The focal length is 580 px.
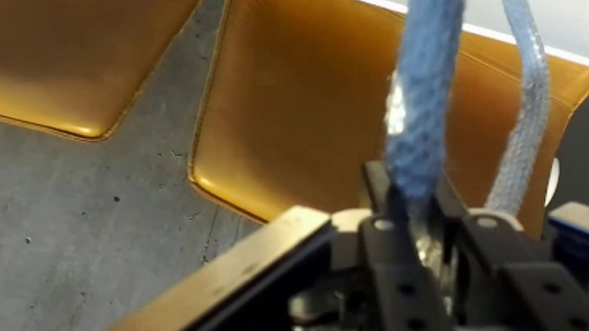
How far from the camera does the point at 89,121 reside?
442mm

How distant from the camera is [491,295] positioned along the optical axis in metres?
0.111

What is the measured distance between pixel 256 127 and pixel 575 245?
1.331 feet

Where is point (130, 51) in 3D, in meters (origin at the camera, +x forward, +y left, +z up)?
(0.473, 0.134, 0.094)

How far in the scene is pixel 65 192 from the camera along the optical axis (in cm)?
55.7

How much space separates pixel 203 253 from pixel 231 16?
0.233 meters

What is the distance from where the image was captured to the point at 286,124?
527 millimetres

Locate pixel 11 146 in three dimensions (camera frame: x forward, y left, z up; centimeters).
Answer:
(56.1, 27.2, 1.8)

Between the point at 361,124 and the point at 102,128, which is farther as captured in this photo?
the point at 361,124

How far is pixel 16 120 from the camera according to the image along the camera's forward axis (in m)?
0.441

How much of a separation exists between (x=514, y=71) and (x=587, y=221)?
545 mm

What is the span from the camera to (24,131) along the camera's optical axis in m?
0.573

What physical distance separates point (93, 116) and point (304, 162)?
18.4 centimetres

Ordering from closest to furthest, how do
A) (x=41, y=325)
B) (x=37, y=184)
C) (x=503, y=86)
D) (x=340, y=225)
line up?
(x=340, y=225)
(x=41, y=325)
(x=37, y=184)
(x=503, y=86)

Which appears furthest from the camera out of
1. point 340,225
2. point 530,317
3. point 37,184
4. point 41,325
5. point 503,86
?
point 503,86

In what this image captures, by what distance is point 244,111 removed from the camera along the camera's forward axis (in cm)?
51.4

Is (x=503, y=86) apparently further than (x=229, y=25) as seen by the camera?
Yes

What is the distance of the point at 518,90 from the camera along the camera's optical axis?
0.630 meters

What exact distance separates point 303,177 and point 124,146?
0.207 metres

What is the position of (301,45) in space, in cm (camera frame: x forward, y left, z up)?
(56.3, -0.7, 11.8)

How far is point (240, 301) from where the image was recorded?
0.103 meters

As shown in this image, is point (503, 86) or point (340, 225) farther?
point (503, 86)

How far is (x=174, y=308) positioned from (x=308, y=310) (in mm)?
32
